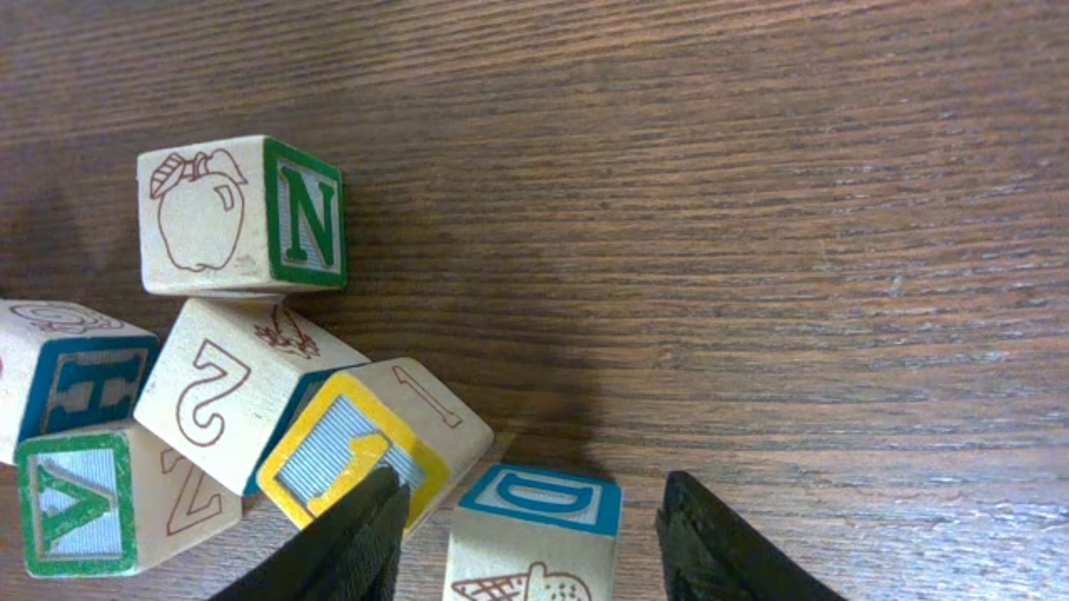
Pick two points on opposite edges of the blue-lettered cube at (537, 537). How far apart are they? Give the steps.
Real size ≈ 2.9 cm
Edge pixels: (453, 529), (616, 546)
Size in the image = √((616 − 453)² + (546 − 529)²) = 164 px
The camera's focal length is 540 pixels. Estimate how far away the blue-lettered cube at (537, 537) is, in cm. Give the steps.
Depth = focal length × real size / size in the image = 540 × 2.9 / 164 = 9.5 cm
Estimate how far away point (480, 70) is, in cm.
13.1
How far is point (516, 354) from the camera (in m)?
0.127
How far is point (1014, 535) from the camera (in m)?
0.106
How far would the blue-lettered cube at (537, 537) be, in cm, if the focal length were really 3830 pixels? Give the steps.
Depth = focal length × real size / size in the image = 3830 × 2.9 / 164 = 67.7 cm
